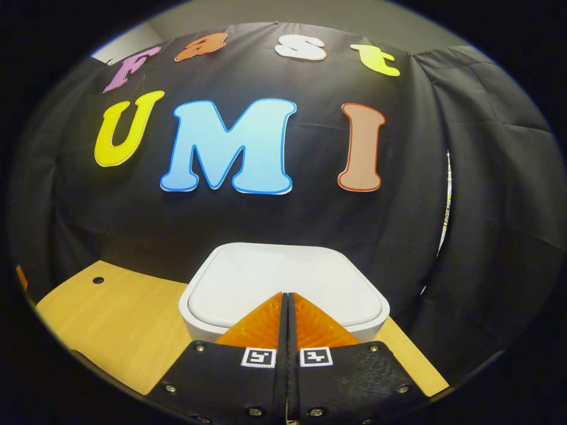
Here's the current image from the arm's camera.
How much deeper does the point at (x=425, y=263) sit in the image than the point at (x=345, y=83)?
3.4 inches
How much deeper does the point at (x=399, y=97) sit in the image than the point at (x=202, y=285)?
12.0 inches
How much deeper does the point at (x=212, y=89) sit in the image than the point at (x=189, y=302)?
10.9 inches
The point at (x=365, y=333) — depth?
4.6 inches
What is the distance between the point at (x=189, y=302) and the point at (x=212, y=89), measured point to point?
23.2 inches
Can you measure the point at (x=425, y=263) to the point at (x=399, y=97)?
28.5 inches
